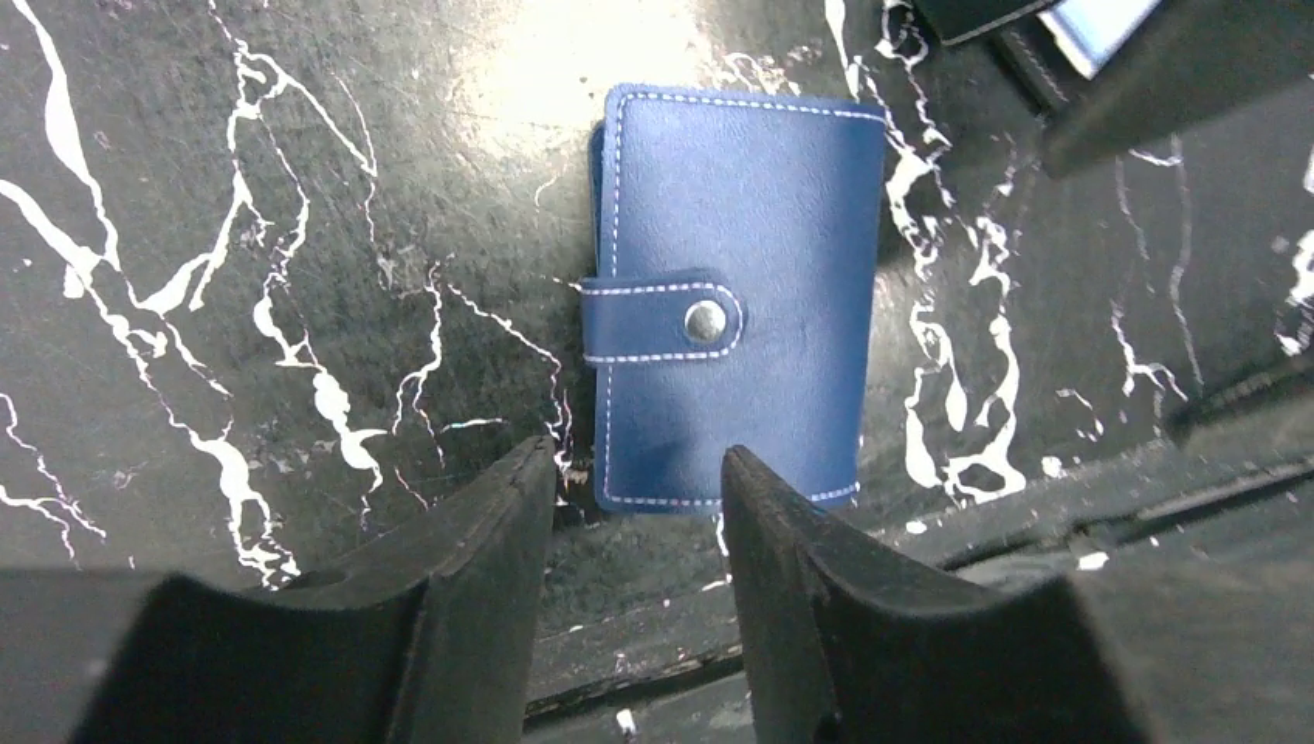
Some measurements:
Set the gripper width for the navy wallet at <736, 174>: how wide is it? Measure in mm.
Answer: 73 mm or so.
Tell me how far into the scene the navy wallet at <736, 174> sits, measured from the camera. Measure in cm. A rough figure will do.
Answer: The depth is 16 cm.
